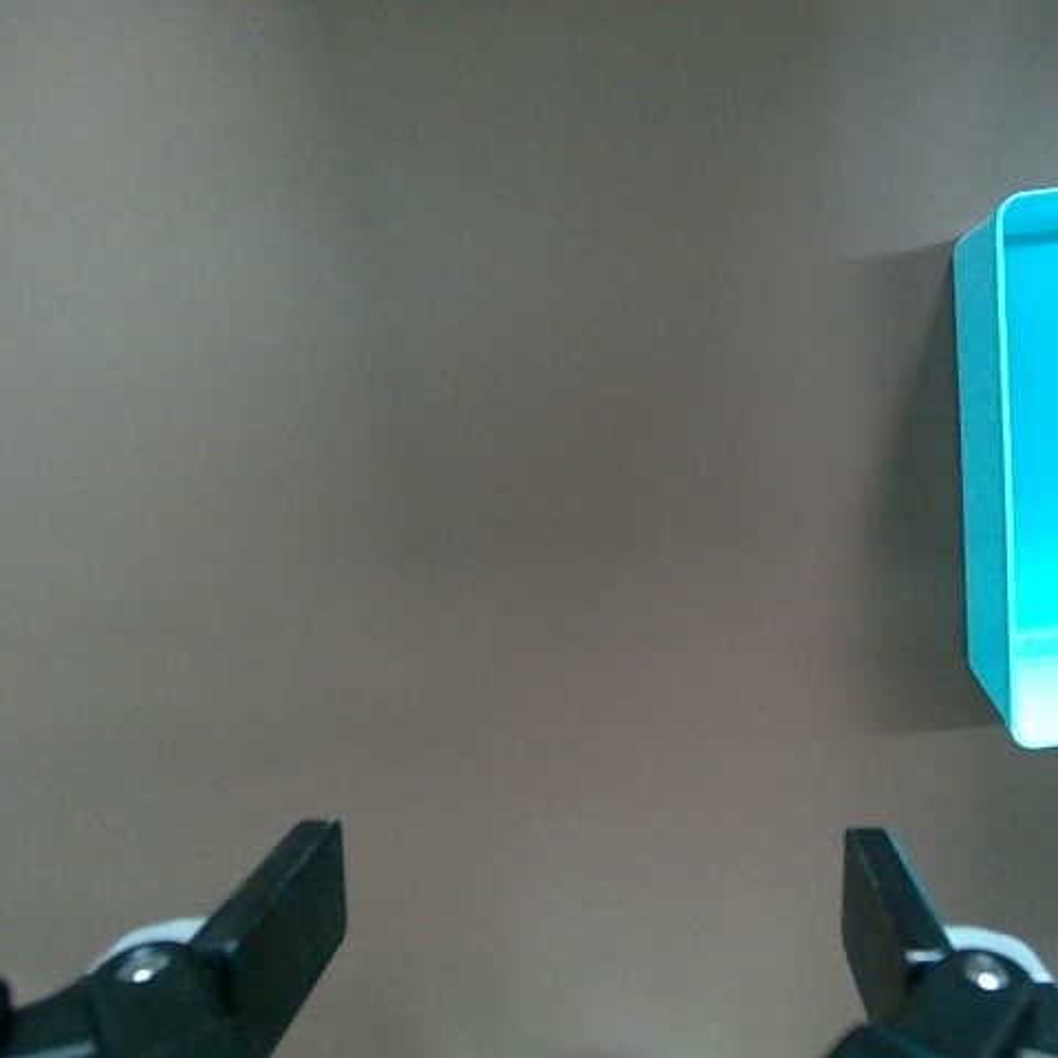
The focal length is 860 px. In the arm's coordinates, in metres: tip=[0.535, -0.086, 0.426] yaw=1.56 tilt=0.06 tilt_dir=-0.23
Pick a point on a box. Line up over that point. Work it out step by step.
Box: at (986, 510)
Where the gripper would land: (644, 509)
Error right in the picture ≈ 0.213 m
Error up in the picture ≈ 0.005 m
Picture right, in the arm's axes = (cos(yaw), sin(yaw)) = (cos(1.56), sin(1.56)) = (0.011, 1.000)
Picture up, in the arm's axes = (-sin(yaw), cos(yaw)) = (-1.000, 0.011)
Move = error right · picture right + error up · picture up = 0.213 · (0.011, 1.000) + 0.005 · (-1.000, 0.011) = (-0.003, 0.213) m
Goal = tip + move = (0.535, -0.086) + (-0.003, 0.213) = (0.532, 0.127) m
Length of the move = √((-0.003)² + 0.213²) = 0.213 m
Lined up to begin with (within 0.02 m)? 0.213 ≥ 0.02, so no
